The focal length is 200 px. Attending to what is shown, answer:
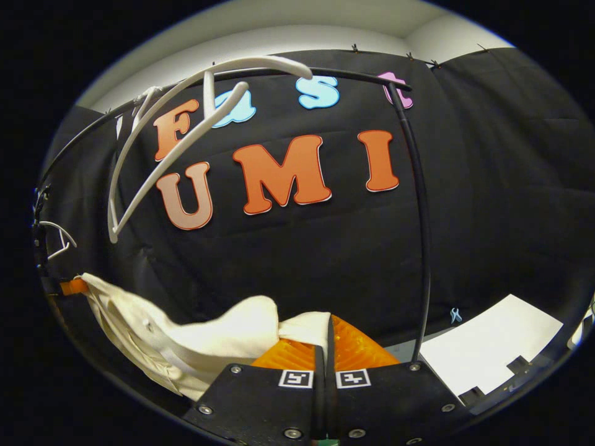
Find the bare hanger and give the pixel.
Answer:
(172, 136)

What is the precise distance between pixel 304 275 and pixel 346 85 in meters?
1.042

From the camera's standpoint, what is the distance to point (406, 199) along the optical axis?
30.90 inches

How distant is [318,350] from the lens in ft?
0.288

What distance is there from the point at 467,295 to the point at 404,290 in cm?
57.8

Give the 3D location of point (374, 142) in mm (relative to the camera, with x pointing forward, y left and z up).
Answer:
(748, -323, 400)

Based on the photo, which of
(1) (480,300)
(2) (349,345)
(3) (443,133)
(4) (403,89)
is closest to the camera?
(2) (349,345)

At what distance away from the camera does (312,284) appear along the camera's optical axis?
0.877 metres

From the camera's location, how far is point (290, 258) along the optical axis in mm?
856

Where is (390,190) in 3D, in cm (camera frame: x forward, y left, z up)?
(78.2, -40.1, 16.4)

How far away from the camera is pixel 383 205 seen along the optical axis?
0.796 m

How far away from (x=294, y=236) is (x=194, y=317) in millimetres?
876

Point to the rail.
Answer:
[356, 76]

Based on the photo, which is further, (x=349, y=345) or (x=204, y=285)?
(x=204, y=285)

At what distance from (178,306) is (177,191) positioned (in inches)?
28.51

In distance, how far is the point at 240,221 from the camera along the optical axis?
83.2cm

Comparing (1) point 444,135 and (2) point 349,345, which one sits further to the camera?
(1) point 444,135

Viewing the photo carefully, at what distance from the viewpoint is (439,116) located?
69.9 cm

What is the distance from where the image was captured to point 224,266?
88.0cm
